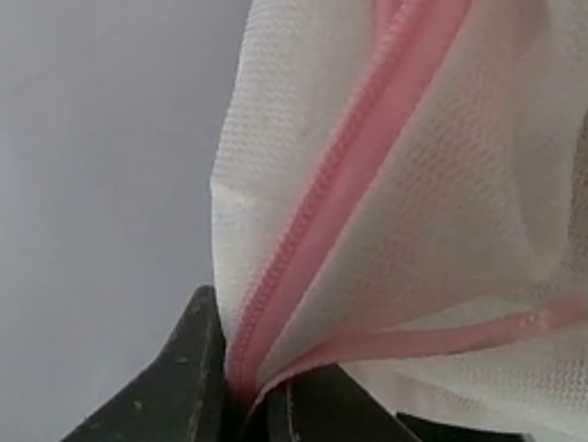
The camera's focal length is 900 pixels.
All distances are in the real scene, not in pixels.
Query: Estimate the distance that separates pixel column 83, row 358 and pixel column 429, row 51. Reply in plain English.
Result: Roughly 0.838 m in a straight line.
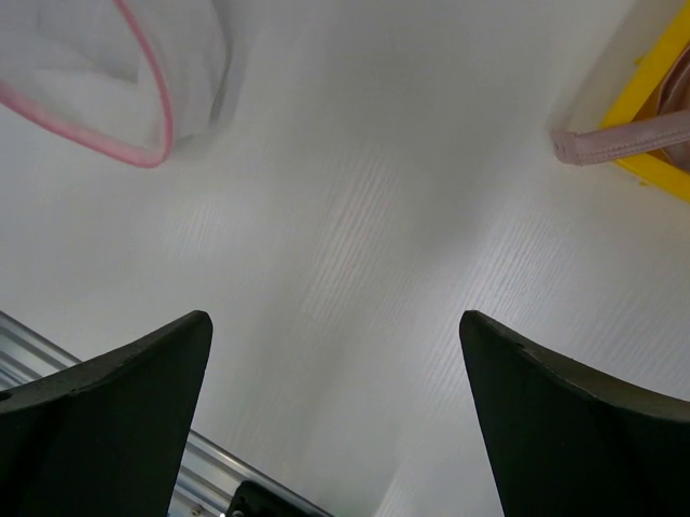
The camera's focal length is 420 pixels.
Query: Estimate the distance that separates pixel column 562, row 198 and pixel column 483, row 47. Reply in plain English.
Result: Roughly 0.117 m in a straight line.
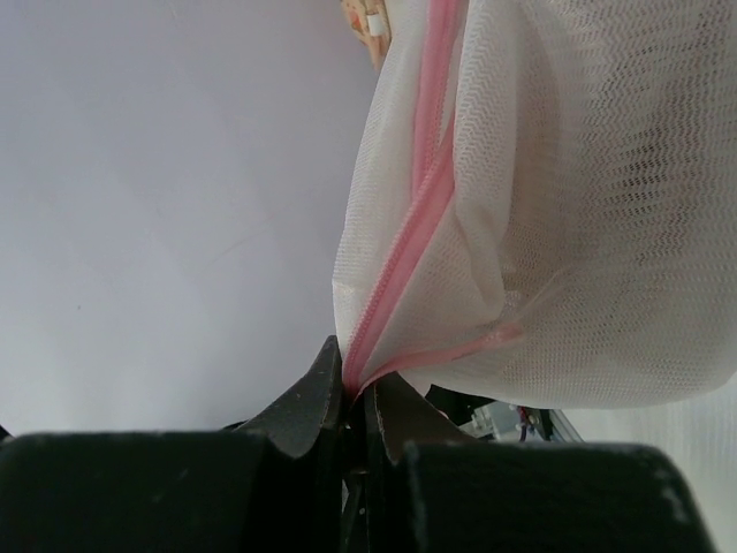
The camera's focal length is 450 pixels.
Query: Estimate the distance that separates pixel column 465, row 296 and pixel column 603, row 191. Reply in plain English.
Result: Roughly 0.051 m in a straight line.
